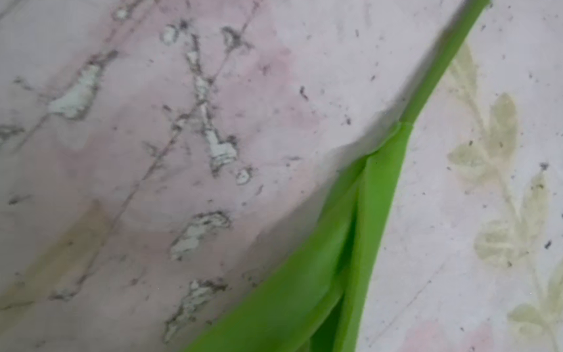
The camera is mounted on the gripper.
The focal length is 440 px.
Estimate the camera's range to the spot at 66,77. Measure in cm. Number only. 11.2
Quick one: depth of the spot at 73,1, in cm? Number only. 11.1
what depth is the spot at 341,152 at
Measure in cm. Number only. 13.7
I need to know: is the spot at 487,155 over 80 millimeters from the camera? yes
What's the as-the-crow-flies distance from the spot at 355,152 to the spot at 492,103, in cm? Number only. 5.9
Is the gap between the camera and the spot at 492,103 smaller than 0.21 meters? yes
